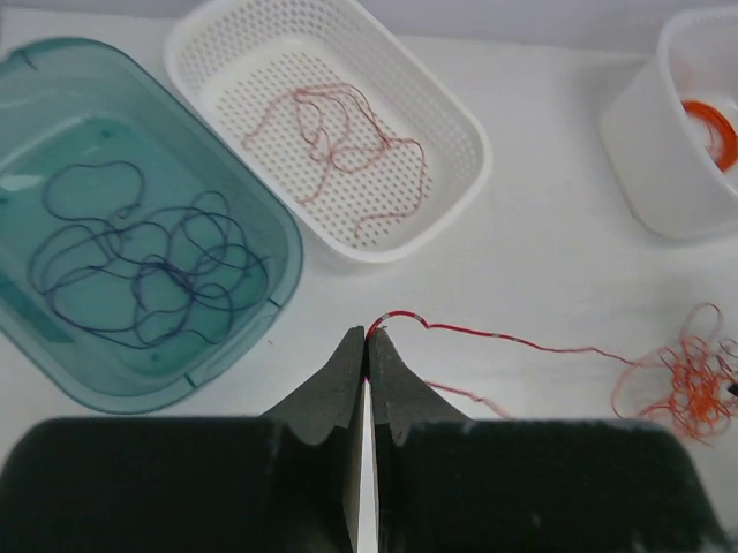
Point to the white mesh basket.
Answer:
(208, 46)

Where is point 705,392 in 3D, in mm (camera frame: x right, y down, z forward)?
(433, 141, 581)

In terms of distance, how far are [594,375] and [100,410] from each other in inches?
21.04

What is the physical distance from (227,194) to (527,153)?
411 mm

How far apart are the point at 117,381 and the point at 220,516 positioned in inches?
18.90

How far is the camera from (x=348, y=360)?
11.0 centimetres

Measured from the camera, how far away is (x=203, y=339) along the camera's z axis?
1.561ft

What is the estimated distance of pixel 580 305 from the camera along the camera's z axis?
1.905 ft

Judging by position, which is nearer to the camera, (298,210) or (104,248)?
(298,210)

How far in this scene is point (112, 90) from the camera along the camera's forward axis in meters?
0.49

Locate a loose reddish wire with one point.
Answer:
[346, 138]

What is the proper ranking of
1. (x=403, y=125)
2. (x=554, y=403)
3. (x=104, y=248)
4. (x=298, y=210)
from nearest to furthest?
(x=298, y=210), (x=104, y=248), (x=554, y=403), (x=403, y=125)

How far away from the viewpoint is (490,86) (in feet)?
2.15

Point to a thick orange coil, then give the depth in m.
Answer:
(703, 115), 0.722 m

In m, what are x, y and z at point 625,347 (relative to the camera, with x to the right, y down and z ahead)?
(0.326, 0.082, 0.576)

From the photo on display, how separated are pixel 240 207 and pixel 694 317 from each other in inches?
23.98

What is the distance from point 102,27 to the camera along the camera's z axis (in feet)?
1.83

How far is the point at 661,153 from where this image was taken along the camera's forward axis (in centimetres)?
56.1

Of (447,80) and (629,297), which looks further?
(447,80)

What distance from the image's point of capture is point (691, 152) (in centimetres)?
52.1
